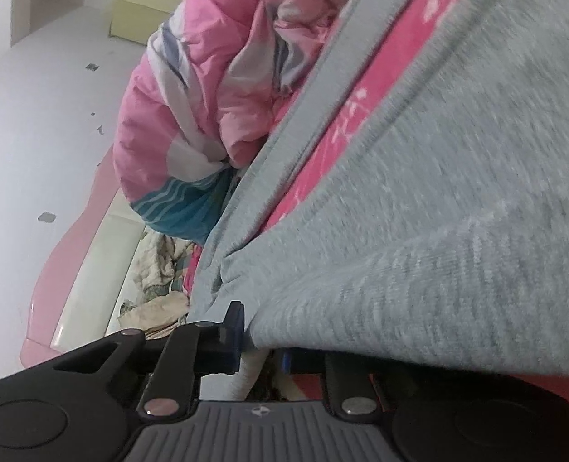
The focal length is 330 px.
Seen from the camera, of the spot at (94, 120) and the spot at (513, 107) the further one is the spot at (94, 120).
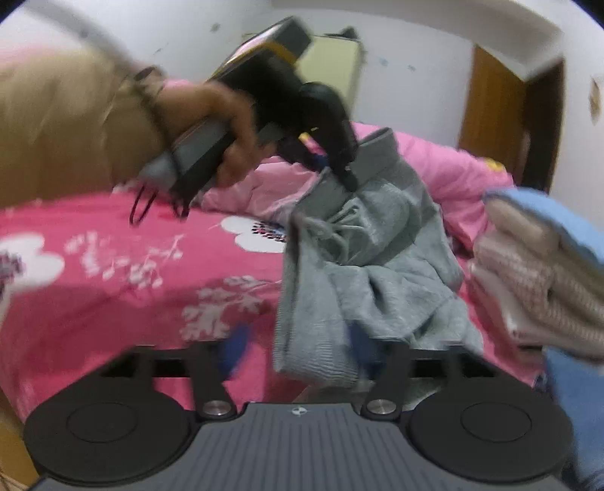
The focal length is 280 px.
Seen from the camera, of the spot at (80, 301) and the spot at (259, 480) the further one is the spot at (80, 301).
